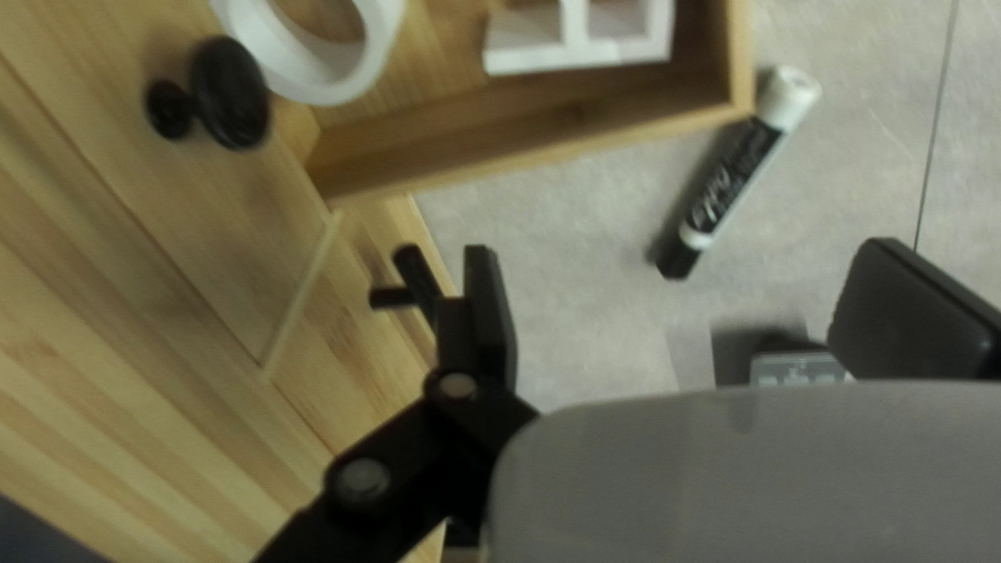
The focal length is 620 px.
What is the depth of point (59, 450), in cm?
25.4
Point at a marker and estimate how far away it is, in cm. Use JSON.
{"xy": [791, 92], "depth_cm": 25.2}
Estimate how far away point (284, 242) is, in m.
0.22
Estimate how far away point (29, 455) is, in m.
0.26
